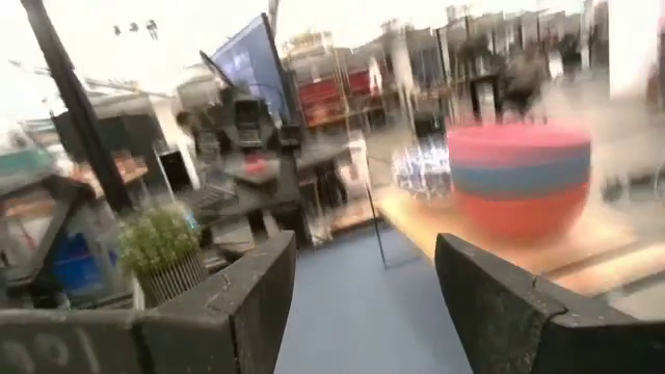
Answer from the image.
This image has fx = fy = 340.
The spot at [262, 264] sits 0.08 meters from the camera.
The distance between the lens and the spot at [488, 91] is 3.75 meters.
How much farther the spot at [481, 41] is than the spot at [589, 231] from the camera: 3.39 meters.
